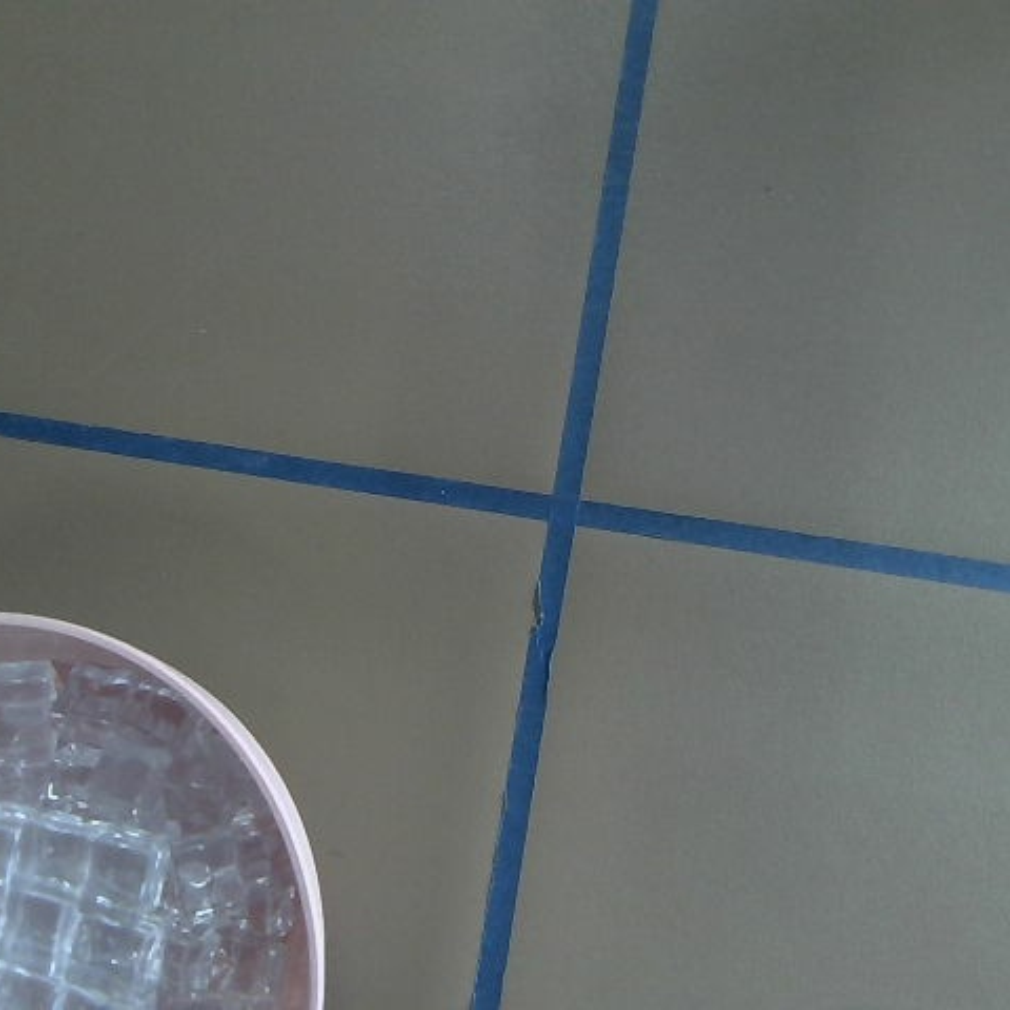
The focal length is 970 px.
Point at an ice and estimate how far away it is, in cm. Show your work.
Pixel: (116, 958)
Opposite edges: (71, 954), (159, 968)
Span in pixels = √((159 − 71)² + (968 − 954)²) = 89 px
Physical span ≈ 2.8 cm
Distance from the camera = focal length × physical span ÷ span in pixels = 970 × 2.8 ÷ 89 = 30.5 cm
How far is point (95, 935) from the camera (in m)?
0.311
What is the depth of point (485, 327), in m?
0.379
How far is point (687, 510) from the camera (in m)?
0.364
